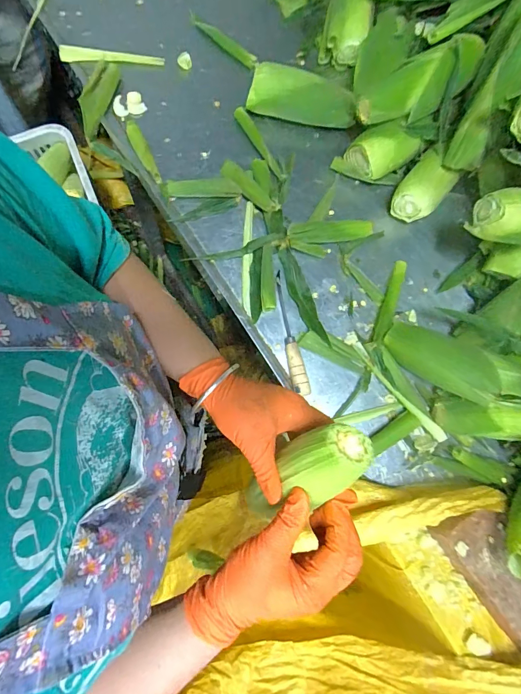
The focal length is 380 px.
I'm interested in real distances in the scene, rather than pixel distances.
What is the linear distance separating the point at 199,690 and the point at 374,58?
111.0 cm

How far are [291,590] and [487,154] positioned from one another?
656mm

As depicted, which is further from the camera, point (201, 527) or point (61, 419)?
point (201, 527)

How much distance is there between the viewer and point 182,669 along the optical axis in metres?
0.307

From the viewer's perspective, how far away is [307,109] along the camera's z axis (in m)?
0.682

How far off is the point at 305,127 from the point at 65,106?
955 mm

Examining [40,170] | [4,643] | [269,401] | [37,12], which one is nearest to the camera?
[4,643]

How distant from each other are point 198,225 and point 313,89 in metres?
0.301

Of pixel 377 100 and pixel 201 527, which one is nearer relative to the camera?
pixel 377 100

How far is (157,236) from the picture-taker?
1162mm

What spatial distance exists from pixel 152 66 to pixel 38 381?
734 mm

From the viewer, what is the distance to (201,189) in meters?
0.636

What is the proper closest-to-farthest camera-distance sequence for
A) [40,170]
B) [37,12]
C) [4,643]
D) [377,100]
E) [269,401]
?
[4,643] → [40,170] → [269,401] → [377,100] → [37,12]

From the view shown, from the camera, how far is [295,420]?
1.177 ft

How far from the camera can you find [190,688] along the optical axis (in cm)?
60.8

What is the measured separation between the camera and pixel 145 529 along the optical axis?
275mm

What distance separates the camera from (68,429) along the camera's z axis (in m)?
0.210

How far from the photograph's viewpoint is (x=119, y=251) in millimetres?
360

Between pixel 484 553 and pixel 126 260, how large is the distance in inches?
24.25

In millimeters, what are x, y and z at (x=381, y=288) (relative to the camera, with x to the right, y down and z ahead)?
(195, -97, 670)

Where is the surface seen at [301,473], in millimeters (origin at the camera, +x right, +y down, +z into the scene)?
(30, 107, 321)

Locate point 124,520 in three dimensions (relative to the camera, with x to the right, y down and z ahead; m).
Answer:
(-0.092, 0.115, 0.236)

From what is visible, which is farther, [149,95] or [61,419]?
[149,95]
